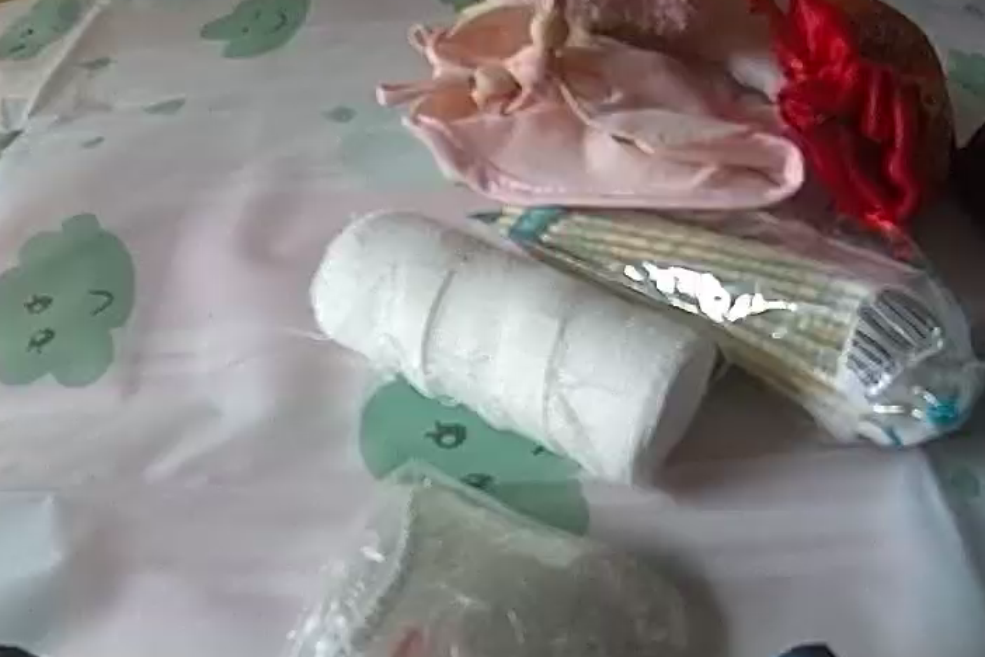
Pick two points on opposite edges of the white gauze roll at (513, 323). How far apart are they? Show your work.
Actual size ≈ 3.1 cm
Endpoints: (474, 411), (541, 264)
Apparent size = sqrt((541 - 474)^2 + (411 - 264)^2) = 162 px
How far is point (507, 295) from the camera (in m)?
0.159
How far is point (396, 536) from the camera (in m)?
0.143
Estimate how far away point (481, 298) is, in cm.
16.1
